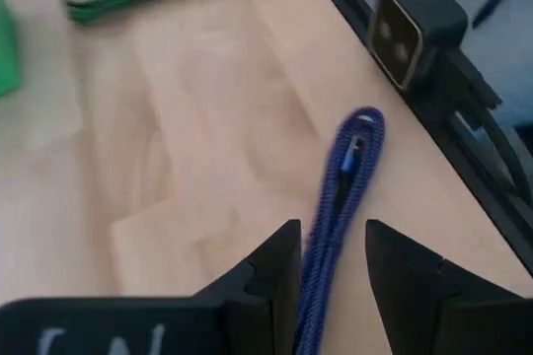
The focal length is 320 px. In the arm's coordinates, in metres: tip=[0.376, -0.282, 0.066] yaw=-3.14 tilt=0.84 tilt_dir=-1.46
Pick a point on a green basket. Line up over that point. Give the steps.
Green basket: pixel (4, 75)
Going straight down, the gripper lands at: (341, 272)
Offset right in the image: about -0.242 m
Offset up in the image: about 0.145 m
Image right, in the arm's axes = (cos(yaw), sin(yaw)) = (cos(-3.14), sin(-3.14)) = (-1.000, -0.002)
Image up, in the arm's axes = (-sin(yaw), cos(yaw)) = (0.002, -1.000)
Move = offset right * image right + offset up * image up = -0.242 * (-1.000, -0.002) + 0.145 * (0.002, -1.000) = (0.242, -0.145) m
Goal = tip + move = (0.376, -0.282) + (0.242, -0.145) = (0.618, -0.427) m
Distance to move = sqrt(0.242^2 + (-0.145)^2) = 0.282 m
Lined up before the move (within 0.02 m)? 0.282 >= 0.02, so no
